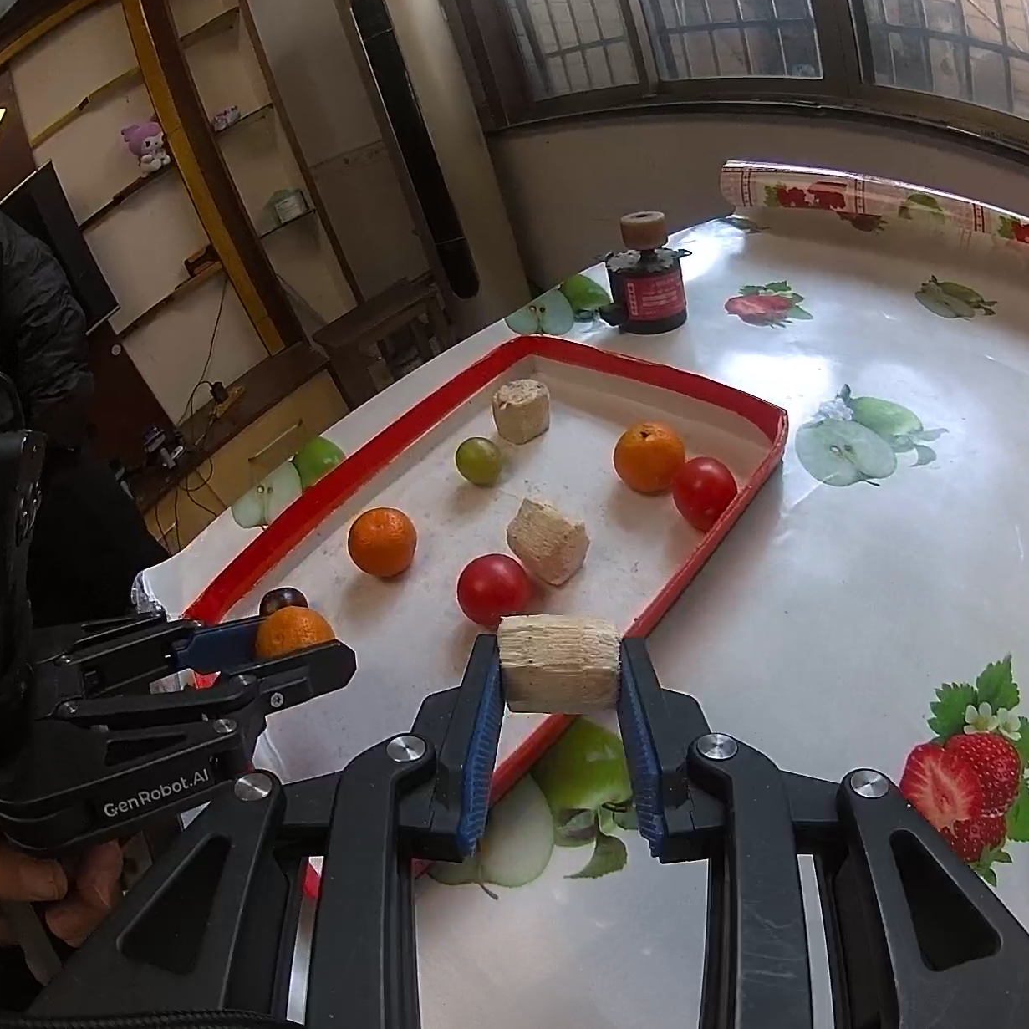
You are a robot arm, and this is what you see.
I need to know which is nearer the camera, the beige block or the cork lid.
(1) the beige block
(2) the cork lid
1

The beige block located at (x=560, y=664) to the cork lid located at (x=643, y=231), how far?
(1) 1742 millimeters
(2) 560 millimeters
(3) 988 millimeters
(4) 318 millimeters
4

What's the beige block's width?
26 millimeters

